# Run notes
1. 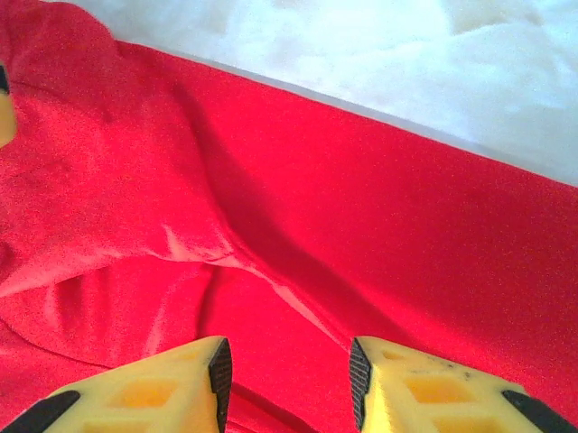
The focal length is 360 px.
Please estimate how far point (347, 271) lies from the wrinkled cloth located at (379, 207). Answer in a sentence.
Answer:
The 3D distance between point (347, 271) and the wrinkled cloth located at (379, 207) comes to 0.031 meters.
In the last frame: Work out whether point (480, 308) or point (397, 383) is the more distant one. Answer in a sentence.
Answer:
Of point (480, 308) and point (397, 383), the camera is farther from point (480, 308).
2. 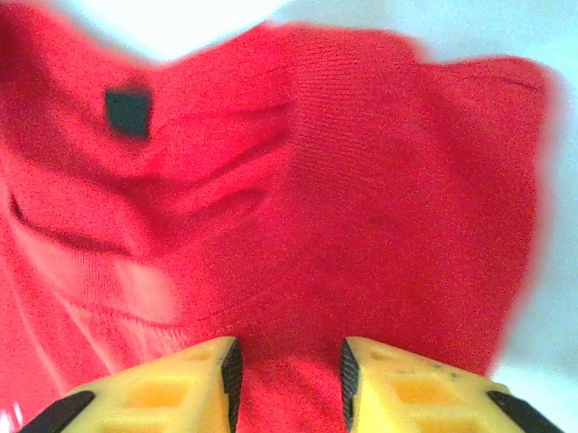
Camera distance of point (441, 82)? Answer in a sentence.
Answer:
The depth of point (441, 82) is 0.093 meters.
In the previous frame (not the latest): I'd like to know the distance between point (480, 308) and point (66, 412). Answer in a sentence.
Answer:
The straight-line distance between point (480, 308) and point (66, 412) is 0.133 meters.
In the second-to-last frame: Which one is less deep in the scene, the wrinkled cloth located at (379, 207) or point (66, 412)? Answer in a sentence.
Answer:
Of the wrinkled cloth located at (379, 207) and point (66, 412), the shallower in depth is point (66, 412).
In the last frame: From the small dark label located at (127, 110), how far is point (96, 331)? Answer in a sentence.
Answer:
The small dark label located at (127, 110) and point (96, 331) are 0.074 meters apart.
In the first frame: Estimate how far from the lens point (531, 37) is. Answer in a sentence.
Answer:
The distance between the camera and point (531, 37) comes out to 0.138 meters.
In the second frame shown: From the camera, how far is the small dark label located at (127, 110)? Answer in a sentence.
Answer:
Relative to the camera, the small dark label located at (127, 110) sits at a depth of 0.117 meters.
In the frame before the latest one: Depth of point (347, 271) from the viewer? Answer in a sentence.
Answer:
The distance between the lens and point (347, 271) is 0.153 meters.
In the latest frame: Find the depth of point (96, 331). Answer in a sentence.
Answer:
Point (96, 331) appears at a camera distance of 0.117 meters.
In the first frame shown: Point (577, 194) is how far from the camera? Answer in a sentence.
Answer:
Point (577, 194) appears at a camera distance of 0.127 meters.
